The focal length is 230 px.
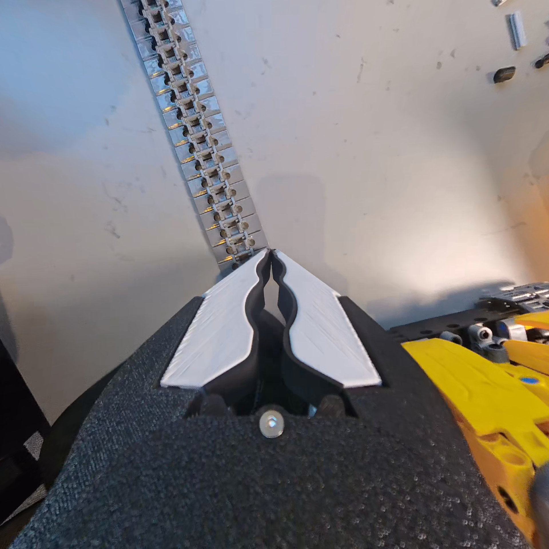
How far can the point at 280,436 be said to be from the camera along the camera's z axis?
51 millimetres

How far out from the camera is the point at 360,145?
16.2cm

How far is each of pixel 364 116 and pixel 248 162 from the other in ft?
0.286

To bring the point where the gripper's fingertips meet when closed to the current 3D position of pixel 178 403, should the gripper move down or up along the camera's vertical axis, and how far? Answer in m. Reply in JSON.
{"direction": "down", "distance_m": 0.047}

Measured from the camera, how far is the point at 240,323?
0.271ft

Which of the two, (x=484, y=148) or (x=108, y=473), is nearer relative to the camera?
(x=108, y=473)

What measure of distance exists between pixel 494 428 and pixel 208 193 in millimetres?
175

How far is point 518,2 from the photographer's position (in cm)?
16.0

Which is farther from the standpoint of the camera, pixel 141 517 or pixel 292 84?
pixel 292 84

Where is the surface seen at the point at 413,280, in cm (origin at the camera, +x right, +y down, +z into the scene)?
(10.0, 0.5, 16.5)

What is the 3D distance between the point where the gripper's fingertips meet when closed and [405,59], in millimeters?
164

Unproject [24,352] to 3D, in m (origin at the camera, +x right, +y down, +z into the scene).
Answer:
(-0.175, 0.054, 0.161)

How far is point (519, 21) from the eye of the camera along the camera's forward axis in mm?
157

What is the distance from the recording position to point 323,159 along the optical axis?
0.162 metres

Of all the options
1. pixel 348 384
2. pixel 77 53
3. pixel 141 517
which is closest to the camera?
pixel 141 517

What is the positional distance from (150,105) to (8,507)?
0.592 m

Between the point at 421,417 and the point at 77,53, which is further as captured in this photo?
the point at 77,53

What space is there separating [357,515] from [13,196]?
0.246 m

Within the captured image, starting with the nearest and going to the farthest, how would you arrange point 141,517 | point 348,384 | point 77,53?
point 141,517, point 348,384, point 77,53

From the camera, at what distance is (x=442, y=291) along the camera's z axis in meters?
0.166

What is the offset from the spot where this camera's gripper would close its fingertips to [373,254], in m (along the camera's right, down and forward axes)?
(0.070, 0.000, 0.012)

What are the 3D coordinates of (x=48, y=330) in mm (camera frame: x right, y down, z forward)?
(-158, 39, 161)

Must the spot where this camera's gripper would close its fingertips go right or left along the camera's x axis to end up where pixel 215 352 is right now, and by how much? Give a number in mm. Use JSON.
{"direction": "left", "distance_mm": 19}

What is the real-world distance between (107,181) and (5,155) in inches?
2.75

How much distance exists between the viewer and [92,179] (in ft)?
0.523

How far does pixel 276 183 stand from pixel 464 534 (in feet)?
0.546

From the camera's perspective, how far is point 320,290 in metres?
0.100
